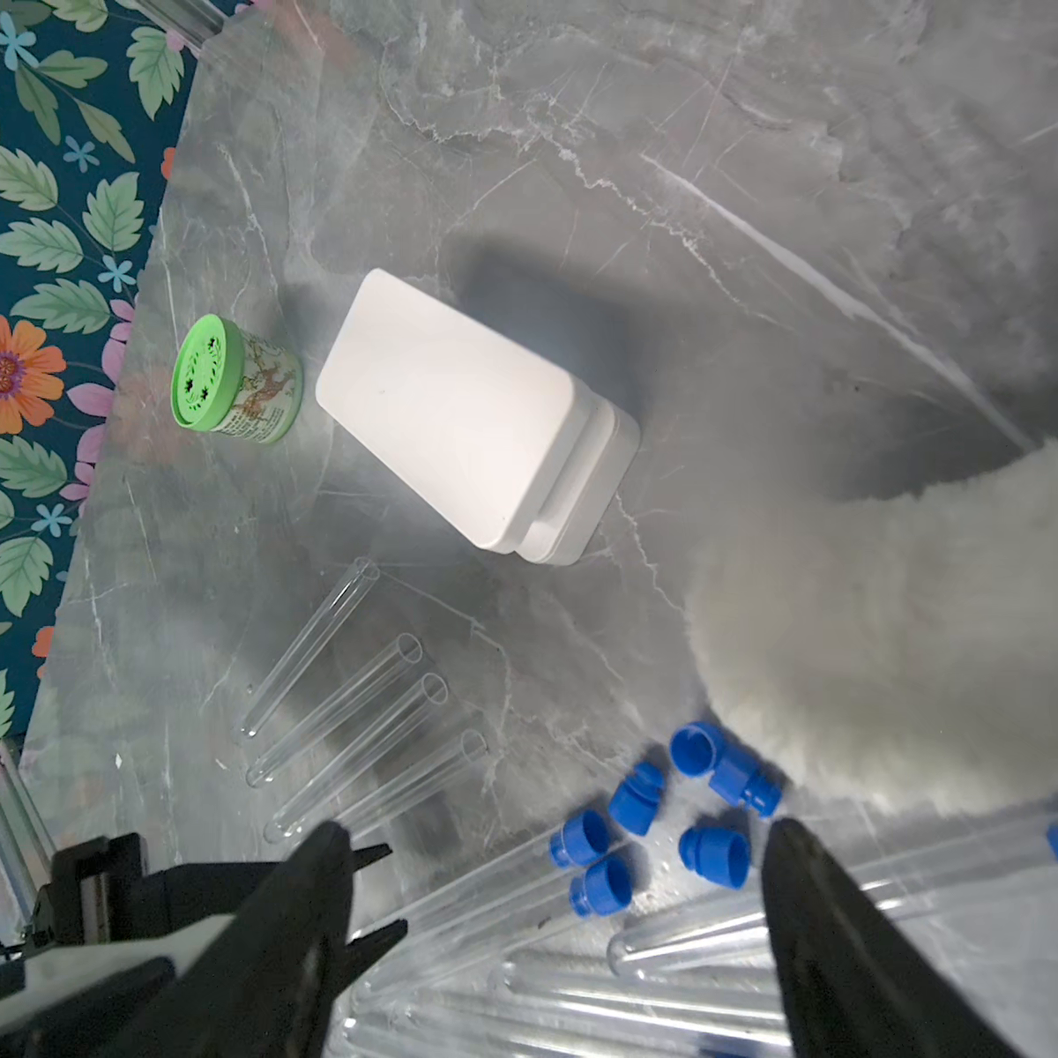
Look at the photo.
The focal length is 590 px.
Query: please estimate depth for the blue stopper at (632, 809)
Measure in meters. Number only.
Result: 0.208
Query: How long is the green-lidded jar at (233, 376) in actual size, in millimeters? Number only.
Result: 85
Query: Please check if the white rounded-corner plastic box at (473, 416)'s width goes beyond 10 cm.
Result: no
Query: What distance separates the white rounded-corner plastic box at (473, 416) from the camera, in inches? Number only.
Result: 8.7
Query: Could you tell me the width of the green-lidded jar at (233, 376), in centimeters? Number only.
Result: 5.8
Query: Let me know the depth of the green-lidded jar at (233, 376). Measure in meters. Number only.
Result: 0.352
